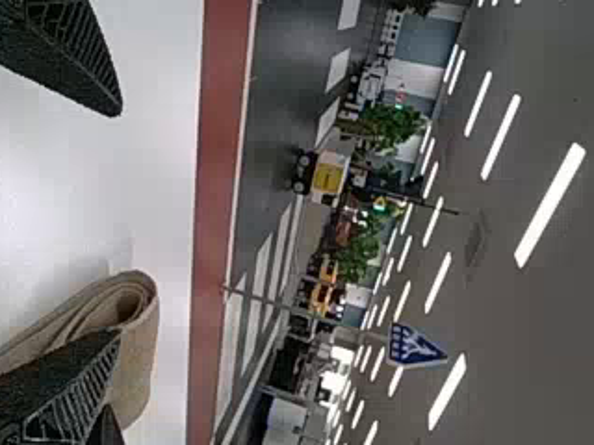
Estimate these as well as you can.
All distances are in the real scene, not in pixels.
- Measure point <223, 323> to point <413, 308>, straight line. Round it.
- Roughly 519 centimeters.
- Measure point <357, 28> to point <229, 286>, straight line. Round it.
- Roughly 600 centimeters.
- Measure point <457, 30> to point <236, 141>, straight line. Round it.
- Roughly 1237 centimeters.
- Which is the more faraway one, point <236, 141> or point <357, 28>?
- Point <357, 28>.
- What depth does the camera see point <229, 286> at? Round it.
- Roughly 391 centimeters.
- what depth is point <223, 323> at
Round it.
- Roughly 416 centimeters.
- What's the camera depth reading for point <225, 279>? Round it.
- Roughly 378 centimeters.
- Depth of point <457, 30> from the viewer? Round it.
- Roughly 1275 centimeters.
